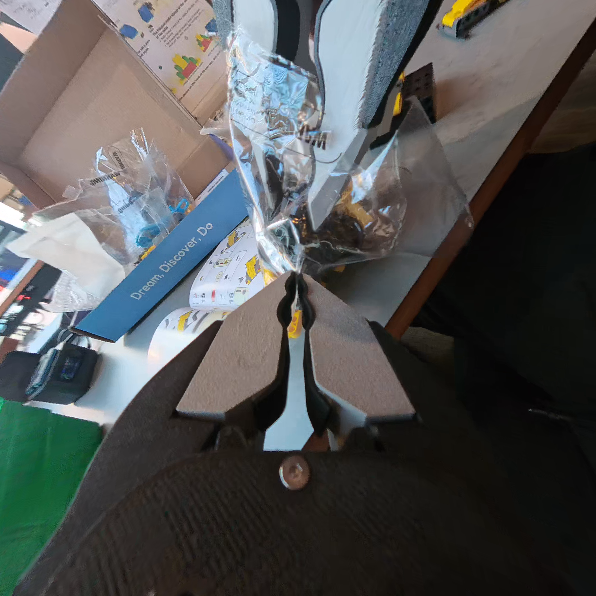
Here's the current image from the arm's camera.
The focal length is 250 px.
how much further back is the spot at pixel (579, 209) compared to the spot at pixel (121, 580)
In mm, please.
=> 163 mm
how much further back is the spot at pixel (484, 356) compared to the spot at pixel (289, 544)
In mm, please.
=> 208 mm
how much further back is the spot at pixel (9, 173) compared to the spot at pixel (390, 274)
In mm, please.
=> 261 mm
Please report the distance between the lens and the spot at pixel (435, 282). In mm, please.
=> 181 mm
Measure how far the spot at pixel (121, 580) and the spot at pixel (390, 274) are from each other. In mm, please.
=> 181 mm
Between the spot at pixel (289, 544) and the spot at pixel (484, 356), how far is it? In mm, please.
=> 280 mm
